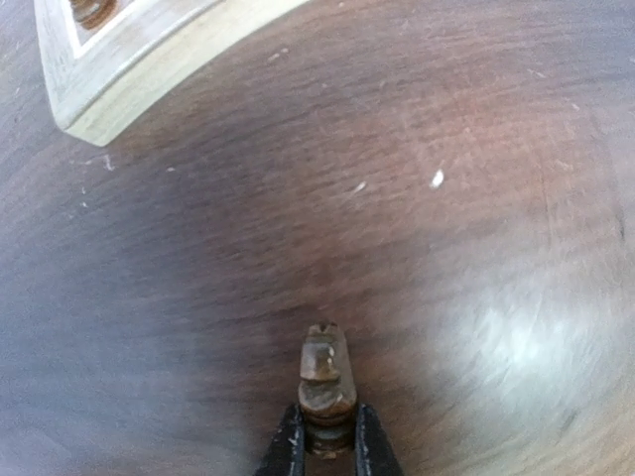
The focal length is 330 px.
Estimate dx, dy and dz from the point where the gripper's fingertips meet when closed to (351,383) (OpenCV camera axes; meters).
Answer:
(0.006, -0.015, -0.005)

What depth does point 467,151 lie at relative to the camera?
3.80 inches

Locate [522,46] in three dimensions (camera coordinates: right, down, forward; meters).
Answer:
(0.074, -0.076, 0.095)

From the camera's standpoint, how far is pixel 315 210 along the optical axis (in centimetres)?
10.0

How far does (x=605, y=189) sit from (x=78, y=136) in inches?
7.61

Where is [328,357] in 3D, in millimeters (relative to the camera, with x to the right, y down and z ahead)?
(1, 29, 85)

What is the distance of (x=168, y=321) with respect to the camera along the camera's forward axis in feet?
0.341

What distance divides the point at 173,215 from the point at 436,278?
3.44 inches

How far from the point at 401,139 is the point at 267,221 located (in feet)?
0.160

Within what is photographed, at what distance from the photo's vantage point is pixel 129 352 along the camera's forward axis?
10.5 centimetres

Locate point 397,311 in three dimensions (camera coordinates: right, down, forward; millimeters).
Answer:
(21, 19, 97)

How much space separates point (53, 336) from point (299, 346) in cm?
11.2

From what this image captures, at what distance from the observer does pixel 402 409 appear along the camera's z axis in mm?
96

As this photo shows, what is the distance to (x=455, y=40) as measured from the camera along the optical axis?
9.7 centimetres

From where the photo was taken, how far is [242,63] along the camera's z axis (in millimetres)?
104

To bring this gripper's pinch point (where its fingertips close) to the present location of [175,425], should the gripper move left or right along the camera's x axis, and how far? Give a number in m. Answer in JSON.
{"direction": "left", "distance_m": 0.057}

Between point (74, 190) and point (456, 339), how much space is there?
0.154 m

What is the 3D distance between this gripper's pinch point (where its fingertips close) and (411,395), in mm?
27

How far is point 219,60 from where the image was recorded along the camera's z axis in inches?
4.13

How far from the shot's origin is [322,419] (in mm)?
81

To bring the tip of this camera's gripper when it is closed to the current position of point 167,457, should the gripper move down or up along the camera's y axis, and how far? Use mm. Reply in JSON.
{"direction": "down", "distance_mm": 29}

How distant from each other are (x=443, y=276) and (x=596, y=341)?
6.7 cm
